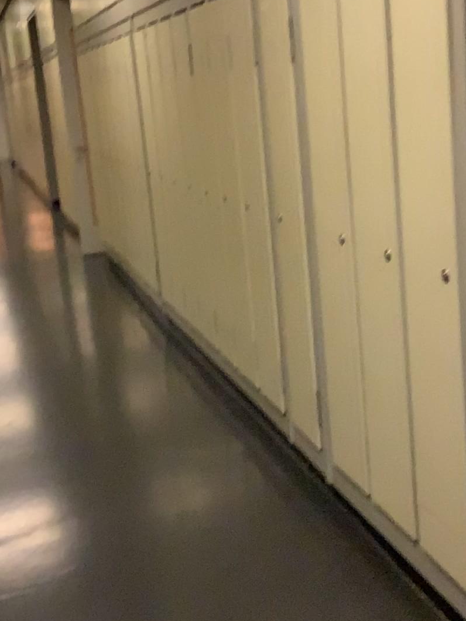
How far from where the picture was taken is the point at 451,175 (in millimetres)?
2009

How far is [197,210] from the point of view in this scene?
4.50 metres

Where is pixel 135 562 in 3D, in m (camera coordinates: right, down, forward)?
(-0.29, 0.76, 2.89)

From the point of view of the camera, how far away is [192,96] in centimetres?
433

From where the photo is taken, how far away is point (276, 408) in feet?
12.1

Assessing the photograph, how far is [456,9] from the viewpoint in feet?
6.18

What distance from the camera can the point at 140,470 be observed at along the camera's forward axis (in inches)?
140

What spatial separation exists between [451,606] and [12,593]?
1.25 m

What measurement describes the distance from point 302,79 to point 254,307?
1.15 meters

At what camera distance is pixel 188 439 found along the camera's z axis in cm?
383

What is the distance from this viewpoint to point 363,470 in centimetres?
289

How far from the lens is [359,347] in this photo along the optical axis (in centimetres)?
275

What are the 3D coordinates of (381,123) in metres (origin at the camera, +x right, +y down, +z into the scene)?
(0.38, -0.48, 2.35)

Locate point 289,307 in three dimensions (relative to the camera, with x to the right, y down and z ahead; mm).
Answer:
(202, -11, 3326)
